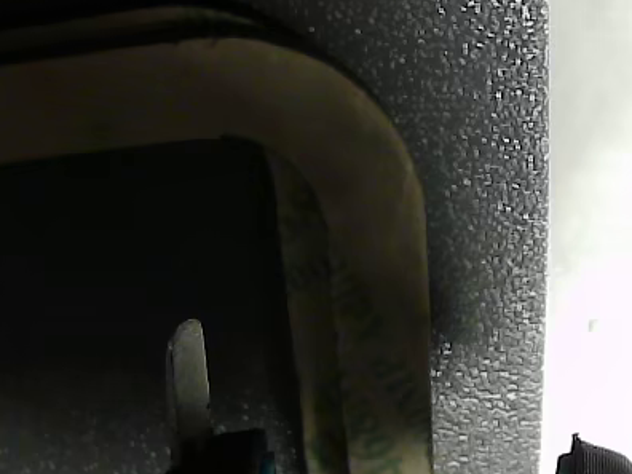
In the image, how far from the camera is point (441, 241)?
0.133 m

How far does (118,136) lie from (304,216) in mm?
24

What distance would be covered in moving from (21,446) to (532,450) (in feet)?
0.230

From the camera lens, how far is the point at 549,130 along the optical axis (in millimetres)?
128

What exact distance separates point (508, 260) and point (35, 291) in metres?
0.058

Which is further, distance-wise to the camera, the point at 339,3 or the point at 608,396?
the point at 608,396

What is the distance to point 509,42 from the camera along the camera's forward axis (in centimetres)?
12.3

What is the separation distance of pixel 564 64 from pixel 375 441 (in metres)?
0.051

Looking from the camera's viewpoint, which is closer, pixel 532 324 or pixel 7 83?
pixel 7 83

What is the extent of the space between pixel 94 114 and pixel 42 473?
0.184 ft

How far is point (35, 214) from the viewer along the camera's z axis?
127 mm

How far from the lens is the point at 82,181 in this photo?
0.126m

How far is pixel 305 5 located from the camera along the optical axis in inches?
4.71

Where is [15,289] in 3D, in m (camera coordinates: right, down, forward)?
(-0.037, 0.006, 0.132)

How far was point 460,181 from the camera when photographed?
0.130 meters

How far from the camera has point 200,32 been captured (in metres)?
0.113

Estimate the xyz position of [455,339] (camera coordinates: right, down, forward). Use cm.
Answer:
(1.8, 1.3, 13.9)

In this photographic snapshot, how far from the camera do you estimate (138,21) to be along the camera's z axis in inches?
4.55

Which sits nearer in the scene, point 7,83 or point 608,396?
point 7,83

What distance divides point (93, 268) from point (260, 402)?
28 millimetres

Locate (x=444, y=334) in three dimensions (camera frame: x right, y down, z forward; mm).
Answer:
(16, 12, 138)
